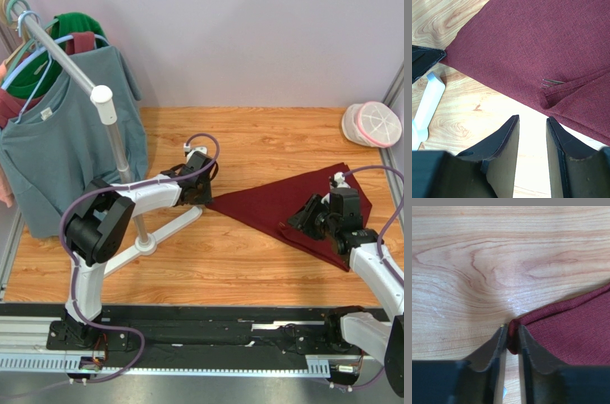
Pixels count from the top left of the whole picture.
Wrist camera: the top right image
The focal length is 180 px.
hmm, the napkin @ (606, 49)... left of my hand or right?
For alignment with the napkin @ (606, 49), the direction of travel is right.
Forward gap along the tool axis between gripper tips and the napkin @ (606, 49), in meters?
Only counting the approach direction, the napkin @ (606, 49) is forward of the fingertip plane by 0.072 meters.
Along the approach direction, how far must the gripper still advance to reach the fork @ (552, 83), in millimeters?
The fingertips would draw even with the fork @ (552, 83) after a forward move of 73 millimeters.
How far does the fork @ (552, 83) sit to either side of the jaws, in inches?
The left-right offset of the fork @ (552, 83) with respect to the end effector is 1.0 inches right.
